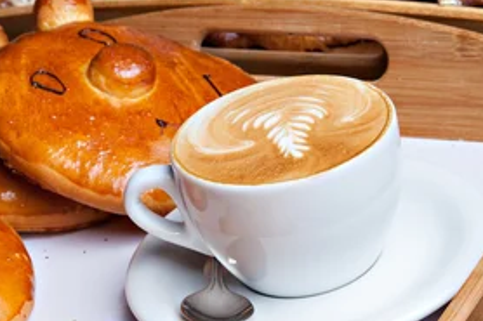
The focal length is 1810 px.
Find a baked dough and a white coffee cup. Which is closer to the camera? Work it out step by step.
Baked dough: at (80, 98), depth ≈ 86.5 cm
White coffee cup: at (278, 217), depth ≈ 74.2 cm
Comparison: 74.2 < 86.5
Closer to the camera: white coffee cup
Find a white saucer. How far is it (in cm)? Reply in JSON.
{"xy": [344, 313], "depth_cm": 76.3}
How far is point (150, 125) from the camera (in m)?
0.866
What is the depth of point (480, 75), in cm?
90.9
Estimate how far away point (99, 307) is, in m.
0.835
